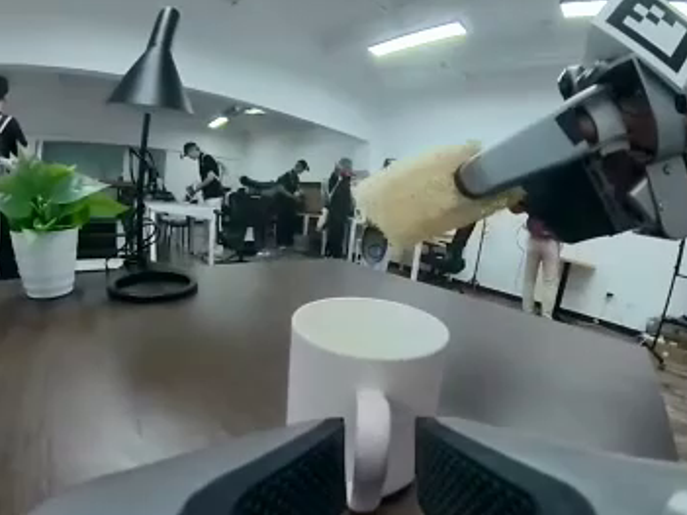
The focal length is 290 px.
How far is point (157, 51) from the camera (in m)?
0.344
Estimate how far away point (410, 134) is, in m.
4.232
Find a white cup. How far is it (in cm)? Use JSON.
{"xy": [365, 359], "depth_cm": 12.5}
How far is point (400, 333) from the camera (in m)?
0.144
